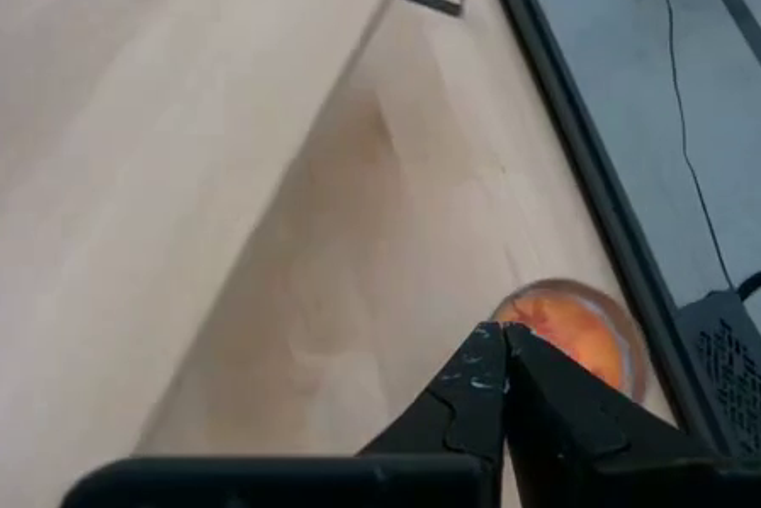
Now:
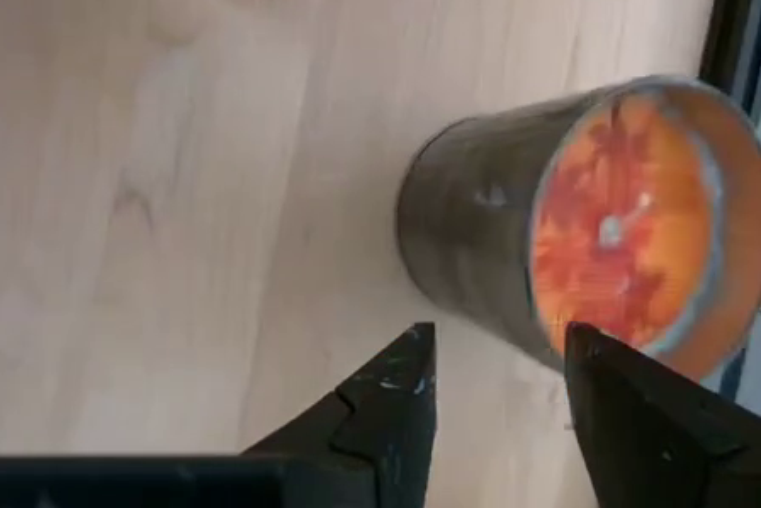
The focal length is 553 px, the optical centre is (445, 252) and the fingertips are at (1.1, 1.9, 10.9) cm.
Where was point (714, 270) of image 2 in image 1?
[629, 354]
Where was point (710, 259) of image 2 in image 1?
[622, 347]
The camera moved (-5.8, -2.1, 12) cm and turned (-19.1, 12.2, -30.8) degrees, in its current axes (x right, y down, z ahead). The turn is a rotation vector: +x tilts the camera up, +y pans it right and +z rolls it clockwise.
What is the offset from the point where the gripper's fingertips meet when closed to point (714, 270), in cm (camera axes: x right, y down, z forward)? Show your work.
In image 1: (629, 354)
Lens distortion: small
Corrected for the turn = (629, 354) rotated by (19.1, -12.2, 30.8) degrees = (481, 220)
Disparity in x = 481 − 714 = -233 px
Pixels from centre = 481 − 445 = 36 px
Depth = (focal length × move right − pixels from centre × move ahead) ÷ disparity = (553 × (-5.8) − 36 × 12) ÷ (-233) = (-3207.4 − 432) ÷ (-233) = -3639.4 ÷ (-233) = 15.6 cm
Right of the camera = (x − centre x) × depth ÷ focal length = (714 − 445) × 15.6 ÷ 553 = 7.6 cm
Down from the camera = (y − centre y) × depth ÷ focal length = (270 − 252) × 15.6 ÷ 553 = 0.5 cm
From the fingertips = (right, down, depth) − fingertips = (7.6, 0.5, 15.6) − (1.1, 1.9, 10.9) = (6.5, -1.4, 4.7) cm
Would closing now pinch that exact spot? no
